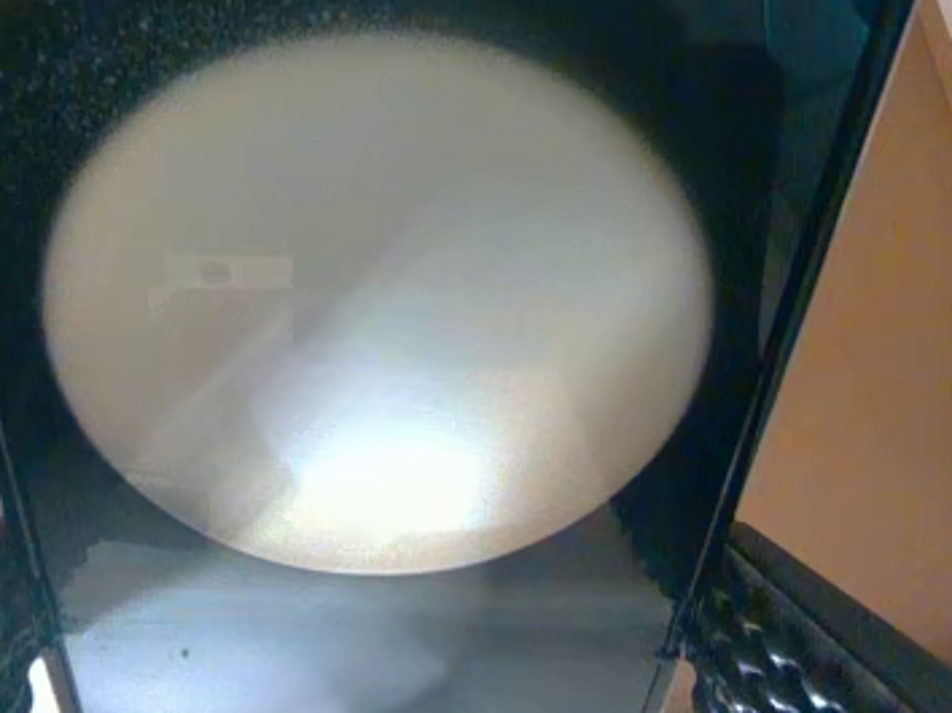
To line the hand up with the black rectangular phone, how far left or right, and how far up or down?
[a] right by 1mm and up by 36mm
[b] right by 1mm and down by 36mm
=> [a]
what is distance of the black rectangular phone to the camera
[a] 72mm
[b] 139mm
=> [a]
